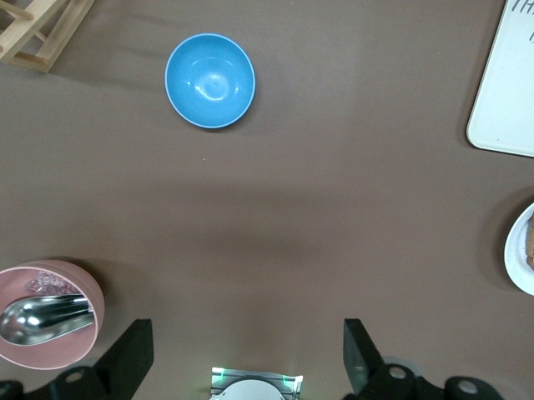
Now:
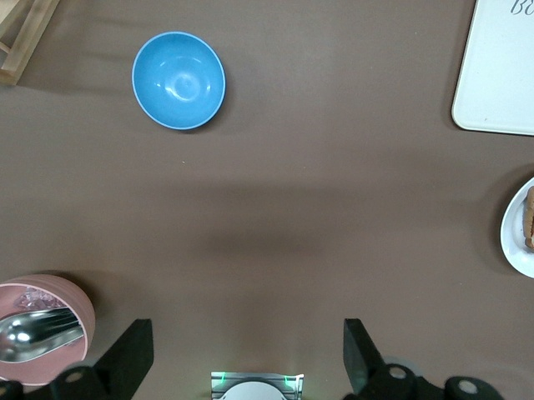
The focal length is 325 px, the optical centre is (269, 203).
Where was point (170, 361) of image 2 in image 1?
[173, 354]
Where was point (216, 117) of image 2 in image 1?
[242, 119]
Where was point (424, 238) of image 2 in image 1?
[430, 250]
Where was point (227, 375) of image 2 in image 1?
[227, 372]
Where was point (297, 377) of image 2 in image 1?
[296, 378]
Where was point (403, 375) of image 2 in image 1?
on the gripper
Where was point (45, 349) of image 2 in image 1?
[54, 334]
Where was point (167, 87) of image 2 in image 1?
[196, 86]
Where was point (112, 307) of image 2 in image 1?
[120, 298]
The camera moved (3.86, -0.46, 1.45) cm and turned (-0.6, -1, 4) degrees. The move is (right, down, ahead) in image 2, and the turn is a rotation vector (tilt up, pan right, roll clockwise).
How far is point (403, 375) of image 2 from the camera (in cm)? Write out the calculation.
Match in image 1: it moves with the camera, so can't triangulate
Depth ≈ 10.0 cm
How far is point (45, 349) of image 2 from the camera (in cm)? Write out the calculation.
Match in image 1: (54, 334)
Lens distortion: small
Without the rotation = (54, 334) rotated by (0.6, 1, -4) degrees = (72, 343)
Disparity in x = 72 - 45 = 27 px
Pixels from centre = 72 - 269 = -197 px
Depth = (focal length * move right - pixels from centre * move ahead) / disparity = (325 * 3.86 - (-197) * 1.45) / 27 = (1254.5 - (-285.65)) / 27 = 1540.15 / 27 = 57.0 cm
